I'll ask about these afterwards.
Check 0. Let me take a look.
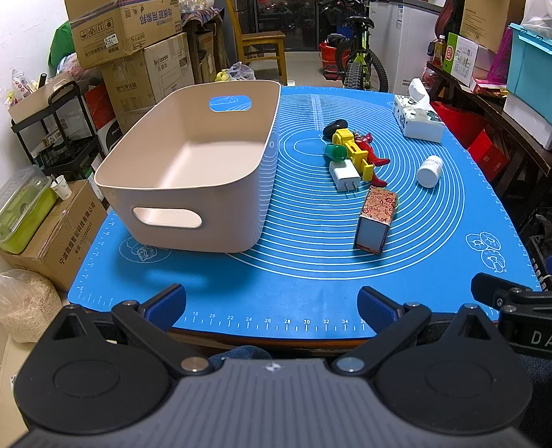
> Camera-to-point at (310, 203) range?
366 mm
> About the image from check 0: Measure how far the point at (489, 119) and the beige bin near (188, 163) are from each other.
1231 mm
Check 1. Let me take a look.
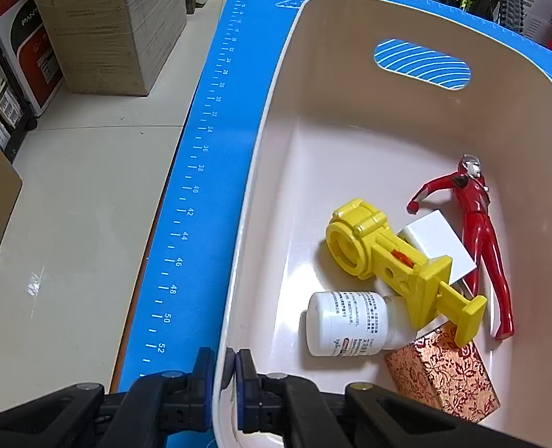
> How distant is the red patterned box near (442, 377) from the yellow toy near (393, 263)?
66 mm
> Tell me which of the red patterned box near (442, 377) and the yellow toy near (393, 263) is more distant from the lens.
the yellow toy
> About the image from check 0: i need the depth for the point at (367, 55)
958 mm
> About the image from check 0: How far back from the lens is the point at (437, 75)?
1035 mm
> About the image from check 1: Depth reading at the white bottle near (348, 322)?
200 mm
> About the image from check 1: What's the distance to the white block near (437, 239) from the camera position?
224 mm
